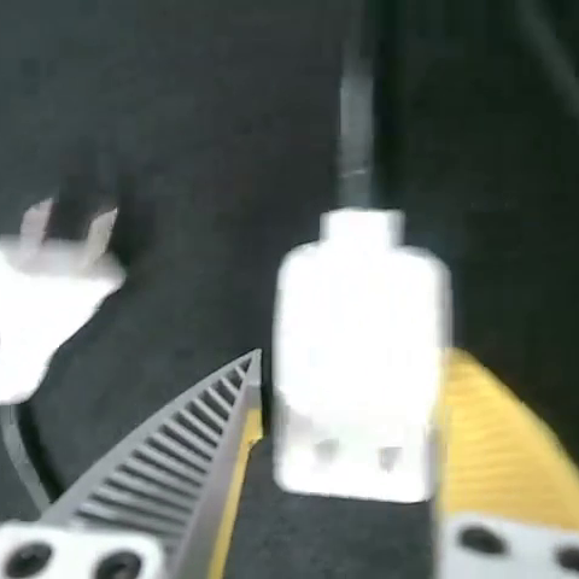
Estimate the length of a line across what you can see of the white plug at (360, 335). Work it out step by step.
Actual size ≈ 5.5 cm
Edge pixels: (347, 496), (371, 210)
Size in the image = √((371 − 347)² + (496 − 210)²) = 287 px
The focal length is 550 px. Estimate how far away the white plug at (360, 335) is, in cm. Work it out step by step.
Distance from the camera = focal length × actual size / size in the image = 550 × 5.5 / 287 = 10.5 cm
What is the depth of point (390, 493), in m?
0.106
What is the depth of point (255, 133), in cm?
11.7
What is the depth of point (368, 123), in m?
0.114
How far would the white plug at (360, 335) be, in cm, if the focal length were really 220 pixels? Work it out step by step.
Distance from the camera = focal length × actual size / size in the image = 220 × 5.5 / 287 = 4.2 cm
